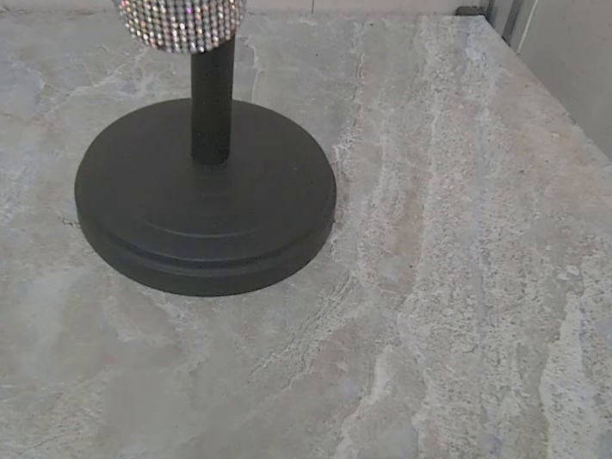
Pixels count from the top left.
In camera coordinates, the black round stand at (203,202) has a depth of 9.8 inches.
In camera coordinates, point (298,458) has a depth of 7.5 inches.
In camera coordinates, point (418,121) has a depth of 13.2 inches.
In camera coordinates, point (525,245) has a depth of 10.7 inches.
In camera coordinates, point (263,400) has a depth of 8.1 inches.
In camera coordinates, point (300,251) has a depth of 9.7 inches.
